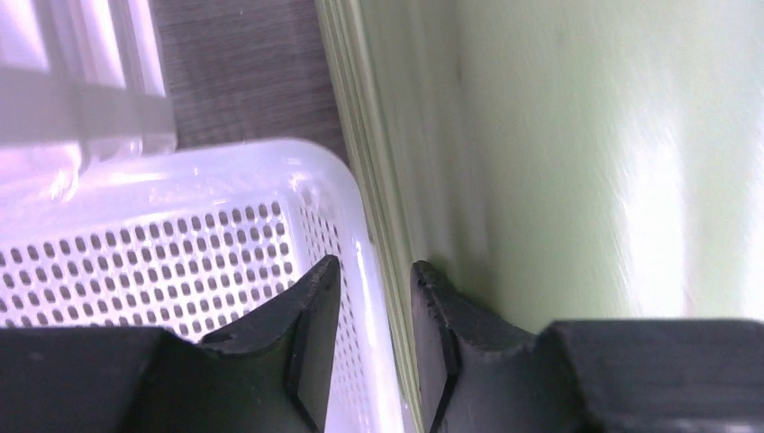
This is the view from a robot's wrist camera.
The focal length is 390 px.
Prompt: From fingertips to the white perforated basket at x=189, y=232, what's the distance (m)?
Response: 0.187

